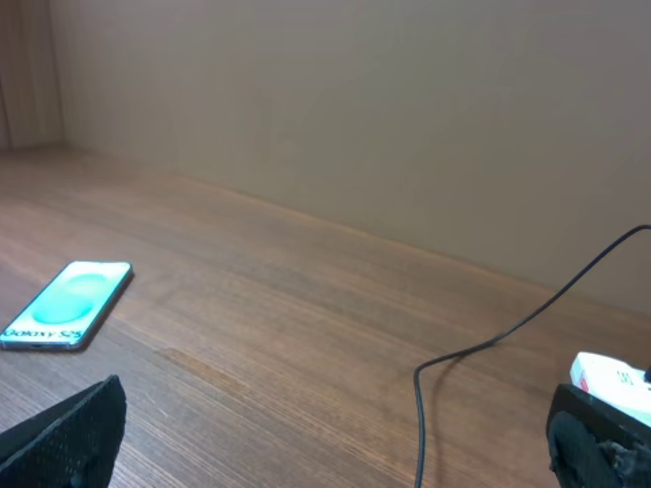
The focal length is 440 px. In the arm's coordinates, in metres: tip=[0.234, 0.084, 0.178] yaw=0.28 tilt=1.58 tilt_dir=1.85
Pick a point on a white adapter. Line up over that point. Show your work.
White adapter: pixel (647, 397)
Spot straight below the gripper: below the image
Gap right in the image ~ 0.198 m
Gap up in the image ~ 0.128 m
Image right, in the arm's axes = (cos(yaw), sin(yaw)) = (cos(0.28), sin(0.28)) = (0.961, 0.276)
Image up, in the arm's axes = (-sin(yaw), cos(yaw)) = (-0.276, 0.961)
Move = gap right * image right + gap up * image up = 0.198 * (0.961, 0.276) + 0.128 * (-0.276, 0.961) = (0.155, 0.178) m
Goal = tip + move = (0.234, 0.084) + (0.155, 0.178) = (0.389, 0.262) m
Length of the move = sqrt(0.155**2 + 0.178**2) = 0.236 m
Lined up before moving (within 0.02 m)? 0.236 >= 0.02, so no
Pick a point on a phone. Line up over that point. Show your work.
Phone: pixel (57, 324)
Spot straight below the gripper: below the image
Gap right in the image ~ -0.228 m
Gap up in the image ~ 0.249 m
Image right, in the arm's axes = (cos(yaw), sin(yaw)) = (cos(0.28), sin(0.28)) = (0.961, 0.276)
Image up, in the arm's axes = (-sin(yaw), cos(yaw)) = (-0.276, 0.961)
Move = gap right * image right + gap up * image up = -0.228 * (0.961, 0.276) + 0.249 * (-0.276, 0.961) = (-0.288, 0.176) m
Goal = tip + move = (0.234, 0.084) + (-0.288, 0.176) = (-0.054, 0.260) m
Length of the move = sqrt((-0.288)**2 + 0.176**2) = 0.338 m
Lined up before moving (within 0.02 m)? 0.338 >= 0.02, so no
